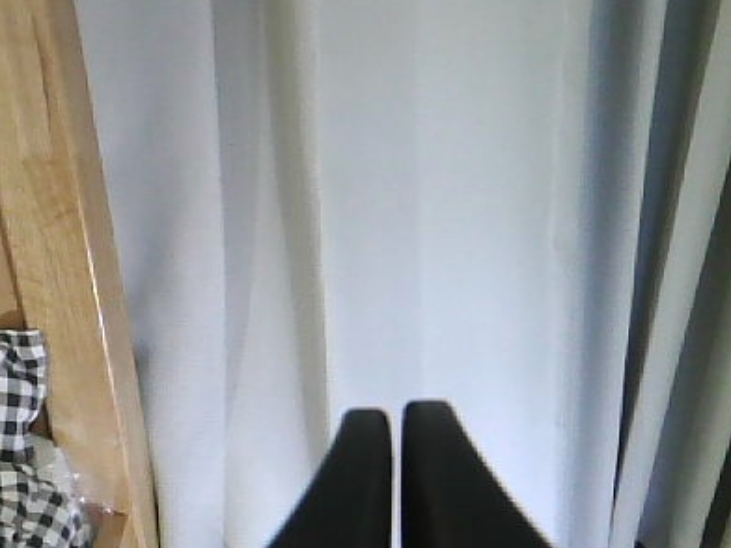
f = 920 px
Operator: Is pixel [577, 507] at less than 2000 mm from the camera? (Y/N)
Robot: Y
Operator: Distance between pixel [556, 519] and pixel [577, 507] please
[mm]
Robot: About 201 mm.
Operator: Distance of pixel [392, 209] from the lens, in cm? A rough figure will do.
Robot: Somewhere near 79 cm.
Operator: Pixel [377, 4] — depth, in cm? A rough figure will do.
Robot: I'd say 71 cm.
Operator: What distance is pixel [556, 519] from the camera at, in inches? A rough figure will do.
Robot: The depth is 37 in.
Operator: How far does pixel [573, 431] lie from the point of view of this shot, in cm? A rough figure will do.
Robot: The camera is 106 cm from pixel [573, 431].
